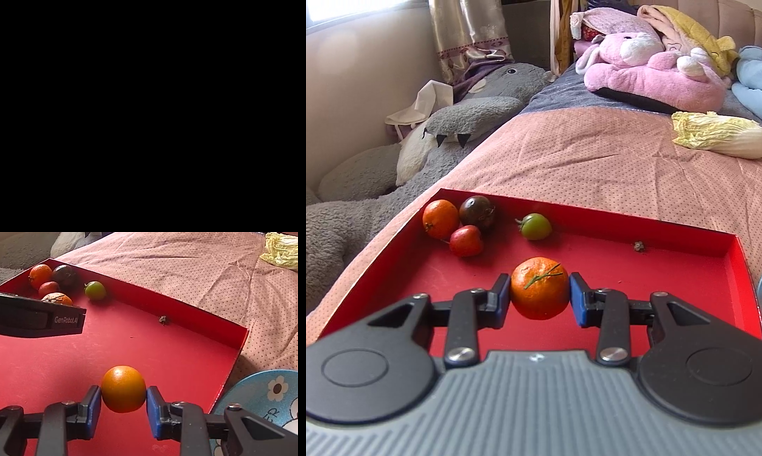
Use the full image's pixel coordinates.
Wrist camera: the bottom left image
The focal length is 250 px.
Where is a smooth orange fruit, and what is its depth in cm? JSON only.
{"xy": [123, 393], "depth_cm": 13.3}
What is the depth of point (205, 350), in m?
0.272
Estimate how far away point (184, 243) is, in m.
0.463
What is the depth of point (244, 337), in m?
0.239
